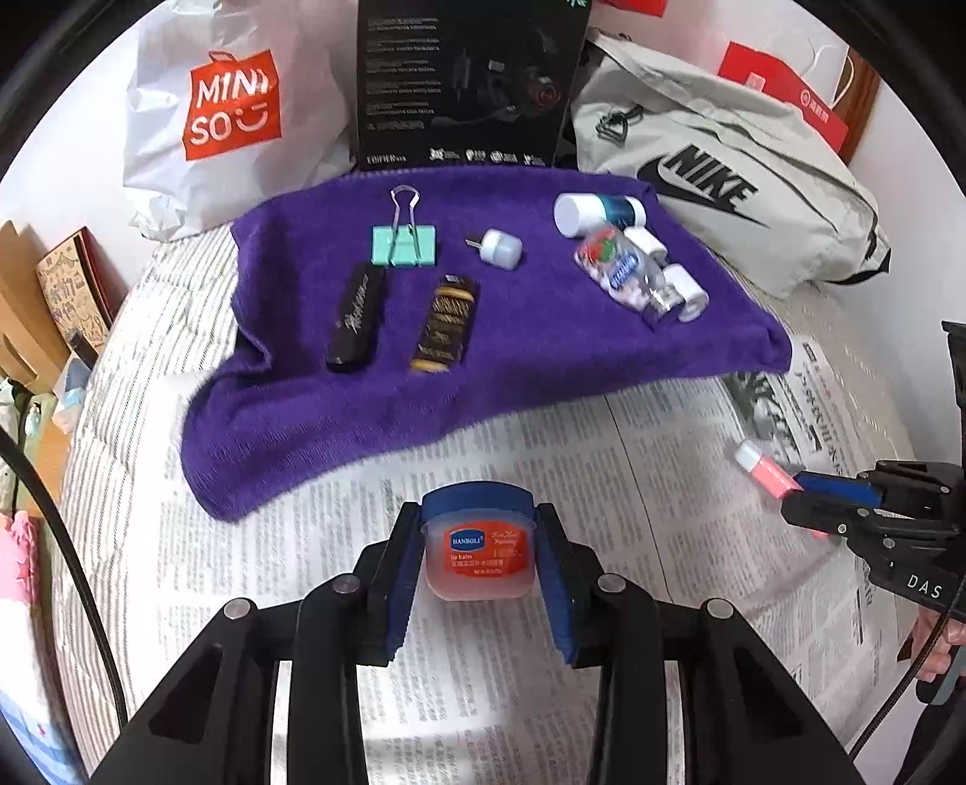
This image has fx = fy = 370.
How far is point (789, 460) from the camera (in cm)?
19.1
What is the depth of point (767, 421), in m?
0.205
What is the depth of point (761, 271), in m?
0.281
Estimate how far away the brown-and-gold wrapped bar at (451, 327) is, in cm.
19.7
